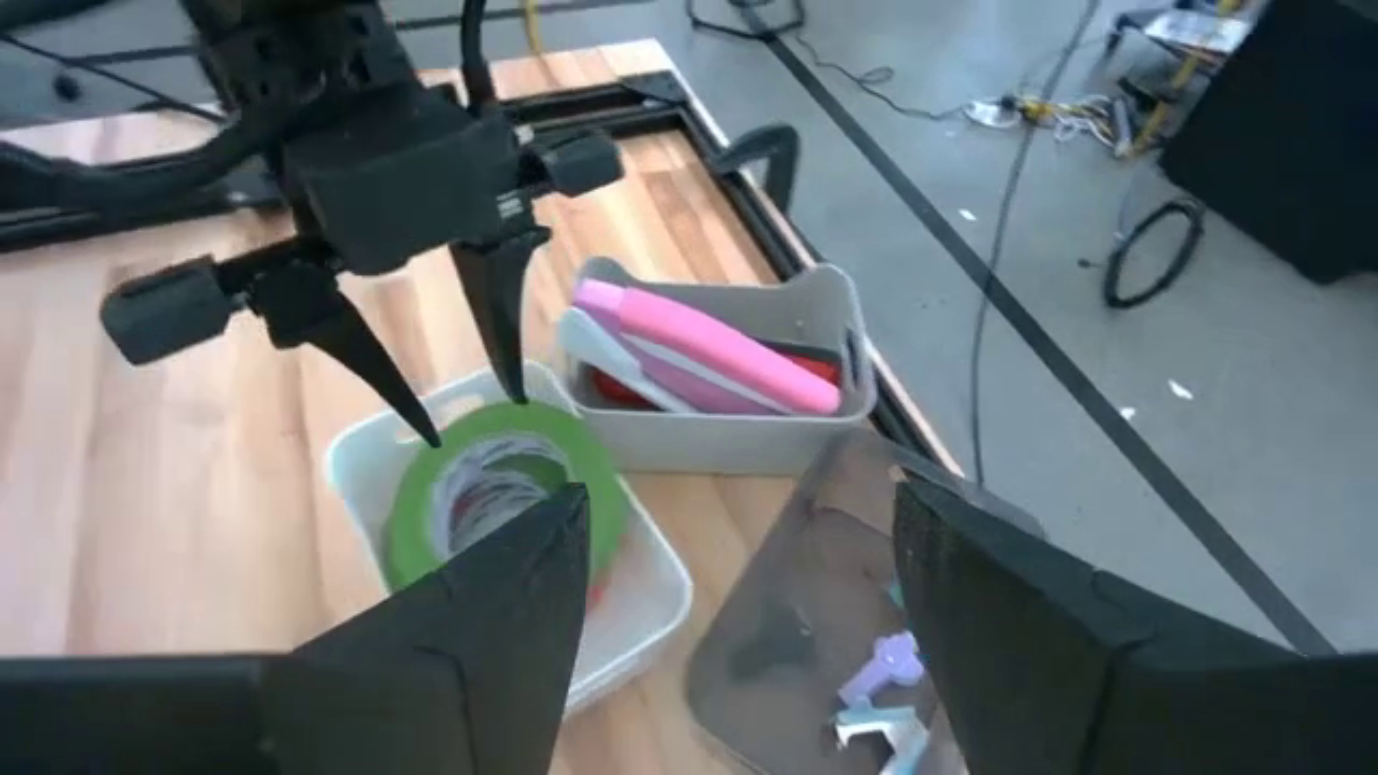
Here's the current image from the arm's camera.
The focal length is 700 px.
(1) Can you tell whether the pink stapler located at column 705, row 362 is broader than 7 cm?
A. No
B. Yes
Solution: A. No
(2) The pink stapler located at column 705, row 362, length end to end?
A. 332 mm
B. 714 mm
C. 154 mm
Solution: C. 154 mm
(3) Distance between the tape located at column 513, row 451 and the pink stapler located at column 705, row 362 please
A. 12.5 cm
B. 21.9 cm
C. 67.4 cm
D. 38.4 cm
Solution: A. 12.5 cm
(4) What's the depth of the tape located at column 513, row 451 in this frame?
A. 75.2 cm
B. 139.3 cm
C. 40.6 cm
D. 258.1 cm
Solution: C. 40.6 cm
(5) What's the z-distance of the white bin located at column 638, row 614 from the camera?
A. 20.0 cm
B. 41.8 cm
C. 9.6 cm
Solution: B. 41.8 cm
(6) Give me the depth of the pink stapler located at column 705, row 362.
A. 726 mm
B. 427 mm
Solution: B. 427 mm
